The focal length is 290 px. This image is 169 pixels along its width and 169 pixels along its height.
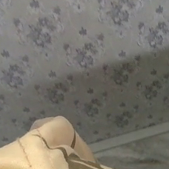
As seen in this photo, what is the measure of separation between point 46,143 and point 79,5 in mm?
327

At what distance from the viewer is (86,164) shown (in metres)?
0.086

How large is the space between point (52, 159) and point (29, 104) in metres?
0.422

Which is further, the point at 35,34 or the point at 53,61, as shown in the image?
the point at 53,61

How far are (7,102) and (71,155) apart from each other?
0.406 m

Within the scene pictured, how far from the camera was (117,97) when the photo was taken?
54.6cm

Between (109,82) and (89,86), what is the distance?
0.034 metres

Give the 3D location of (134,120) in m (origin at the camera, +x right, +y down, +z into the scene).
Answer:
(0.099, 0.073, 0.614)

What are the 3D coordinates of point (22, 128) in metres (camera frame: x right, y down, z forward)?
(-0.114, 0.081, 0.530)

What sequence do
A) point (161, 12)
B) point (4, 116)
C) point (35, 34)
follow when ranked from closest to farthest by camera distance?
point (35, 34) → point (161, 12) → point (4, 116)

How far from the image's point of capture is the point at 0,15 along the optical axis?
1.186ft

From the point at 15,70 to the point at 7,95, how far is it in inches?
2.21

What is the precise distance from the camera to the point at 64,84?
1.589ft

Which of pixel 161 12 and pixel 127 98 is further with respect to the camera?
pixel 127 98

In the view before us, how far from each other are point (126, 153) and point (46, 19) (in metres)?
0.328

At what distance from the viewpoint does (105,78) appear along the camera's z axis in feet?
1.646

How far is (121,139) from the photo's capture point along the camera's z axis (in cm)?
61.2

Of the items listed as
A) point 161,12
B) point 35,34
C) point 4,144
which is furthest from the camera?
point 4,144

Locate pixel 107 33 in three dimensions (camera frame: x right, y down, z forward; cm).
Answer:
(3.2, -7.5, 43.5)

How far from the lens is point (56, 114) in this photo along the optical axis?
1.740 ft

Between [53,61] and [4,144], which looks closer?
[53,61]

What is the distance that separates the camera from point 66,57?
17.45 inches

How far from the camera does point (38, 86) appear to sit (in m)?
0.469
